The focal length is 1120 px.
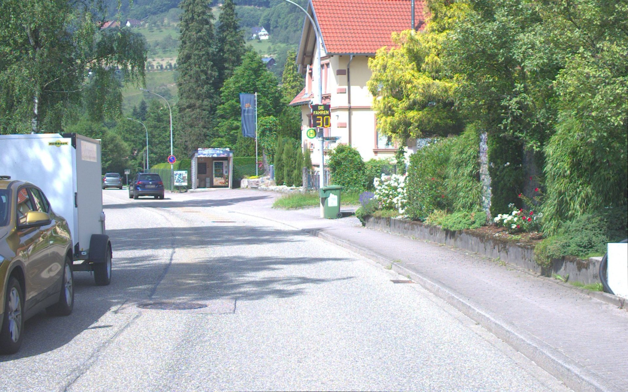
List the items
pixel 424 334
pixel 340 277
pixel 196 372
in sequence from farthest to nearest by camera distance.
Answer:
pixel 340 277 → pixel 424 334 → pixel 196 372

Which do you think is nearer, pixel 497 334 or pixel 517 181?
pixel 497 334

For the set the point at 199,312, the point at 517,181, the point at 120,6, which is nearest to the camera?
the point at 199,312

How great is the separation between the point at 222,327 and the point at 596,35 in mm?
5336

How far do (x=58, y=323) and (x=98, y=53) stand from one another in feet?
137

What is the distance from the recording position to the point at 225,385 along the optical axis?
8.17 meters

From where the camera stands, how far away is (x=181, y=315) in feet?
40.3

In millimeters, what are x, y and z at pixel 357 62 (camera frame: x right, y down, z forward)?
(2552, -7244, 63115)

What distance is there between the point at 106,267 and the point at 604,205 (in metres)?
6.89

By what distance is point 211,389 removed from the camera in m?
8.05

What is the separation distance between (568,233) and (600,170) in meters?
1.03

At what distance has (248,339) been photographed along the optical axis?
10465 mm

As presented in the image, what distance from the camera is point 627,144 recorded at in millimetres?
12633

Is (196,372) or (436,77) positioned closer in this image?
(196,372)

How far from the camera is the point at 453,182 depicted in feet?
72.9

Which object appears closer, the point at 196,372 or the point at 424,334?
the point at 196,372

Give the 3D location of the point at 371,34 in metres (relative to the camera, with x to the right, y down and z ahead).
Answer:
(3.38, -8.86, 63.46)

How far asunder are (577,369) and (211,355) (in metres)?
3.13

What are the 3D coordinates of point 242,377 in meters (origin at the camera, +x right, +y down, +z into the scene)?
(-0.52, 1.40, 8.50)

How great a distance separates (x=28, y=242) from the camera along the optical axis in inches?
405

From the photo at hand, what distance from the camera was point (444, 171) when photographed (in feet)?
76.2

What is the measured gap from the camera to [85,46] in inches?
2096

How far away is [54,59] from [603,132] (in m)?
41.7
